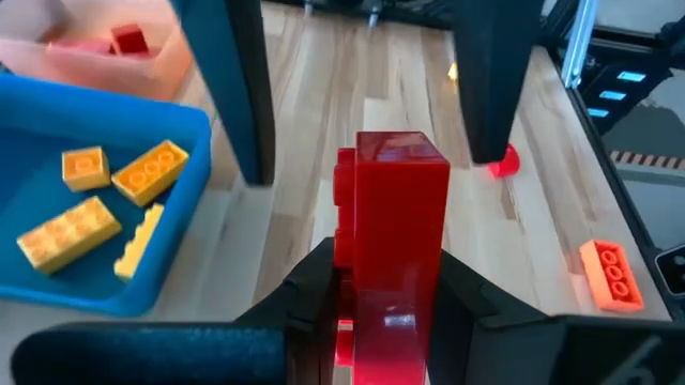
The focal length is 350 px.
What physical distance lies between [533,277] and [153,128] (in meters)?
0.406

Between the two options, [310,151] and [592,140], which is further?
[592,140]

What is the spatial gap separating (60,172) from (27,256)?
0.333 feet

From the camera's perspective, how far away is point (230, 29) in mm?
74

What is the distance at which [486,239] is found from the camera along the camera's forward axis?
361 millimetres

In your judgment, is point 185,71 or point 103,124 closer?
point 103,124

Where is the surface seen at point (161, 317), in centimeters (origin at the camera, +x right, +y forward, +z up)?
(-14.9, 27.9, -9.8)

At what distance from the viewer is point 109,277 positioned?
28.9cm

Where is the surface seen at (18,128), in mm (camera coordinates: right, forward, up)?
(-340, 358, 70)

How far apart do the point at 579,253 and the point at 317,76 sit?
0.380 metres

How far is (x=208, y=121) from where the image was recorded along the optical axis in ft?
1.037

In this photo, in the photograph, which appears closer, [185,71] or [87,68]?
[87,68]

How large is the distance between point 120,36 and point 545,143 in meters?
0.558

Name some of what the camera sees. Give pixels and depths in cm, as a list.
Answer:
- red block (391, 214): 7.4 cm

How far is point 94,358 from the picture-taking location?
1.38 inches

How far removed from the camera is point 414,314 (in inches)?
3.26

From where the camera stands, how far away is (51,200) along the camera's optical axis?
320 mm

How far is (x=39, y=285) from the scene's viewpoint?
0.915 feet
